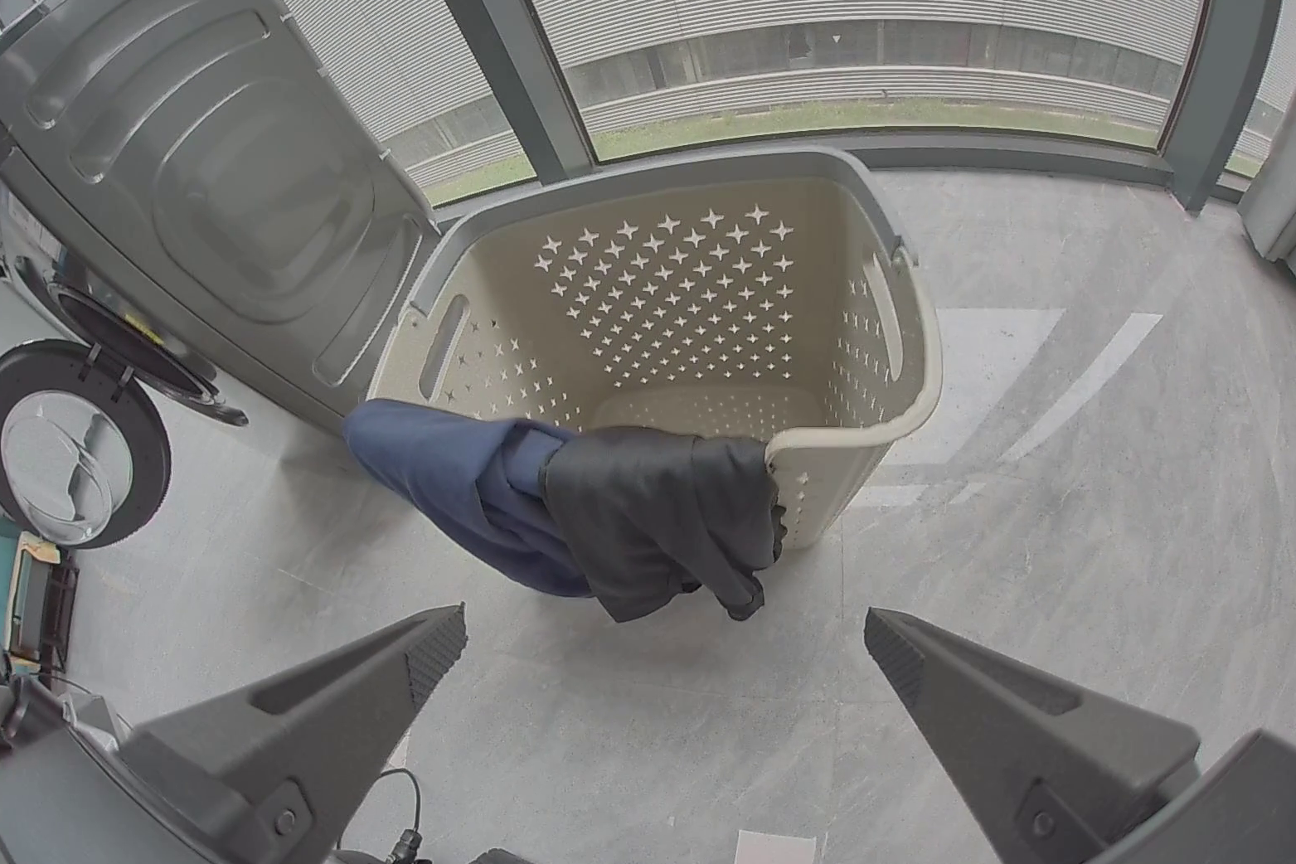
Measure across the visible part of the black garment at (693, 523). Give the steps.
Real size: about 13.7 cm
Opposite edges: (557, 525), (779, 522)
Size in pixels = sqrt((779 - 557)^2 + (525 - 522)^2) = 222 px
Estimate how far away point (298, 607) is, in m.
0.627
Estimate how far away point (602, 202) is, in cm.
36.6
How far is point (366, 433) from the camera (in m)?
0.262
